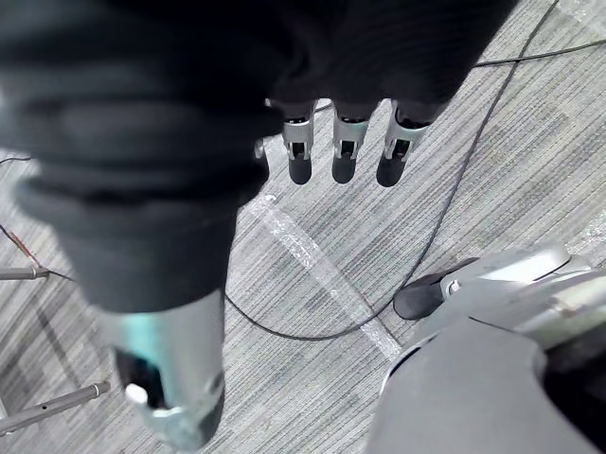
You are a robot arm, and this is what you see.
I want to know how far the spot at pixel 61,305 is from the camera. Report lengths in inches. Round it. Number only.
34

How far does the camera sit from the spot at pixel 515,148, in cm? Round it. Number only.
54

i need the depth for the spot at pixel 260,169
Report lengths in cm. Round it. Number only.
6

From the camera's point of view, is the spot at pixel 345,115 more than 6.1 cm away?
Yes.

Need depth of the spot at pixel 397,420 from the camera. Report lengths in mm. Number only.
132

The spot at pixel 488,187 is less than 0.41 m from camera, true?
No.

